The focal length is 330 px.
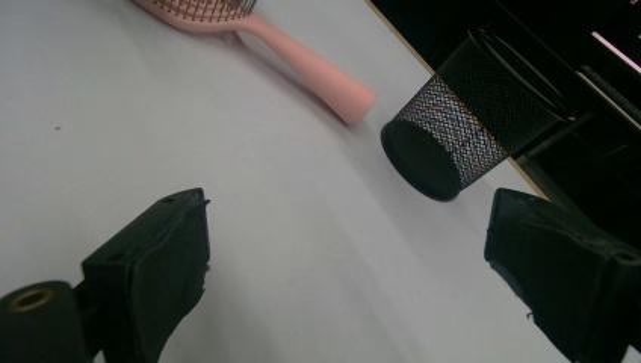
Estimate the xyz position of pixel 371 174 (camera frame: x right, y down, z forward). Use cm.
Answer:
(3.5, -0.5, 22.7)

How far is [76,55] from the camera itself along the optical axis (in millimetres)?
156

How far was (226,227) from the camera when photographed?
0.14m

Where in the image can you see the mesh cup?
(461, 129)

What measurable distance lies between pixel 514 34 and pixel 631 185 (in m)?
0.92

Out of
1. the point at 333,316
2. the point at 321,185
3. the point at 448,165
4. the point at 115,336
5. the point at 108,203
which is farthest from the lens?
the point at 448,165

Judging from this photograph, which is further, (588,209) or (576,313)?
(588,209)

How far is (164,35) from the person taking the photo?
0.20 metres

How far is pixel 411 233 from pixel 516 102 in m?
0.10

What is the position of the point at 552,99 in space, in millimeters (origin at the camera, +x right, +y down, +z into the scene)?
(158, -56, 222)

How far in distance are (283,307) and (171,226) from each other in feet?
0.27

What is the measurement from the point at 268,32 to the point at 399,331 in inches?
8.00

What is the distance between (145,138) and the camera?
15.0cm

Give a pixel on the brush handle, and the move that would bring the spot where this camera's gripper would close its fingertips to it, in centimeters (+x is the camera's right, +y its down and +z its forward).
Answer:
(303, 68), offset (-2.1, -8.6, 11.9)

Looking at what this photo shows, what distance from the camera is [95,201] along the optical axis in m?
0.12

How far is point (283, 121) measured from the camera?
0.693 ft

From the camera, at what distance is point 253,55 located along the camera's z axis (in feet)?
0.78

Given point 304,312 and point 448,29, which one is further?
point 448,29

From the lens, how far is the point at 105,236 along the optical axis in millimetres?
116
